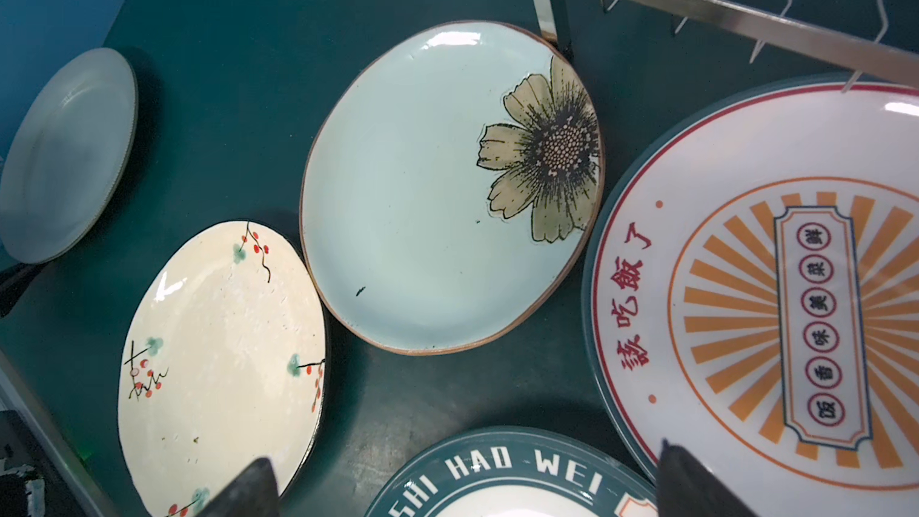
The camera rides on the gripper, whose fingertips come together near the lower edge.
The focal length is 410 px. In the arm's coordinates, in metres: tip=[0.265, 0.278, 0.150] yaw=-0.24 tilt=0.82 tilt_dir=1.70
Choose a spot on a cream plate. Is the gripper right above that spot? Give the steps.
Cream plate: pixel (810, 266)
Spot straight below the gripper: (546, 414)
Offset right in the picture ≈ 0.125 m
Offset up in the picture ≈ 0.062 m
Picture right, in the arm's axes = (cos(yaw), sin(yaw)) = (cos(-0.24), sin(-0.24)) = (0.971, -0.238)
Picture up, in the arm's axes = (-sin(yaw), cos(yaw)) = (0.238, 0.971)
Move = offset right · picture right + offset up · picture up = 0.125 · (0.971, -0.238) + 0.062 · (0.238, 0.971) = (0.136, 0.030) m
Target = tip + move = (0.265, 0.278) + (0.136, 0.030) = (0.401, 0.308) m
Length of the move = √(0.136² + 0.030²) = 0.139 m
Lined up (within 0.02 m)? 0.139 ≥ 0.02, so no
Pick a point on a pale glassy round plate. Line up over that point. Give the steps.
Pale glassy round plate: pixel (454, 175)
Spot straight below the gripper: (546, 414)
Offset right in the picture ≈ -0.047 m
Offset up in the picture ≈ 0.135 m
Picture right, in the arm's axes = (cos(yaw), sin(yaw)) = (cos(-0.24), sin(-0.24)) = (0.971, -0.238)
Picture up, in the arm's axes = (-sin(yaw), cos(yaw)) = (0.238, 0.971)
Move = offset right · picture right + offset up · picture up = -0.047 · (0.971, -0.238) + 0.135 · (0.238, 0.971) = (-0.014, 0.142) m
Target = tip + move = (0.265, 0.278) + (-0.014, 0.142) = (0.251, 0.420) m
Length of the move = √((-0.014)² + 0.142²) = 0.143 m
Lined up already (within 0.02 m)? 0.143 ≥ 0.02, so no
